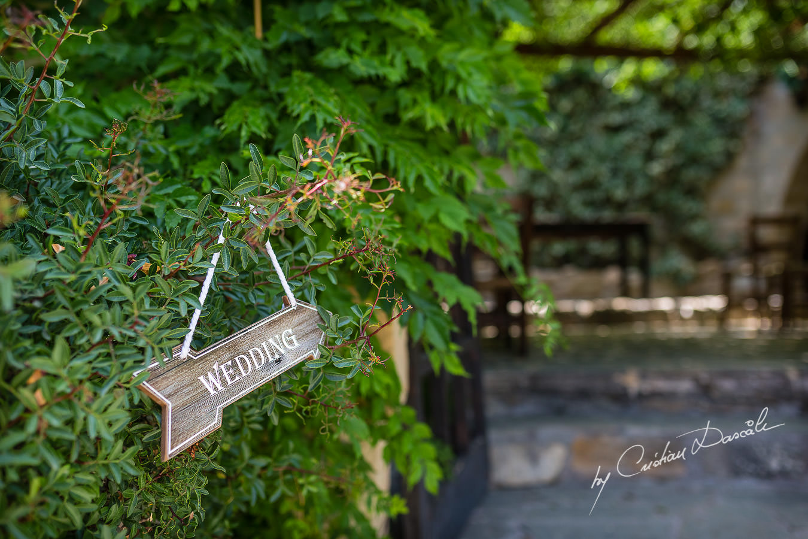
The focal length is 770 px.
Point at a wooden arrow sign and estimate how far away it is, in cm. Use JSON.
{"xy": [227, 372], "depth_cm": 108.4}
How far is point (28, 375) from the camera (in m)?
0.950
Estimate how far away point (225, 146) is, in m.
1.562
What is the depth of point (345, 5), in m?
1.522
